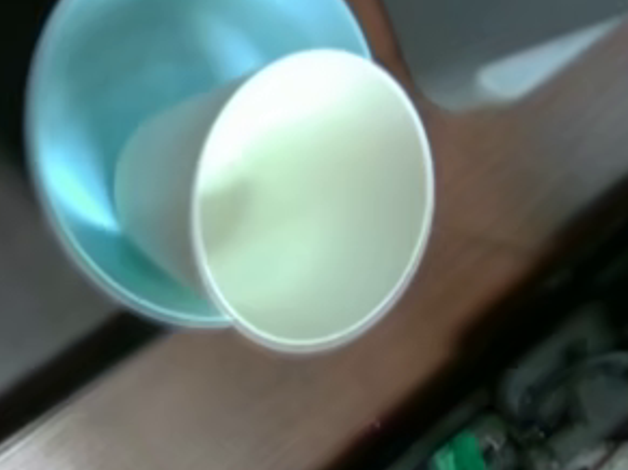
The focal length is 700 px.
> What's the depth to pixel x=100, y=119? I need it in centimeters.
22.4 cm
> Estimate depth: pixel x=288, y=227. I need it in centimeters.
23.3 cm
> In this picture, how far from the camera is pixel x=180, y=402? I need it in centimeters.
25.8 cm
> Pixel x=22, y=430 and pixel x=594, y=462: which of them is farther from the lens?
pixel x=594, y=462
> Pixel x=180, y=402 is how far from pixel x=100, y=119? I need it in centimeters.
10.9 cm
> Is it more than 20 cm from the camera to pixel x=527, y=305? Yes or no?
yes
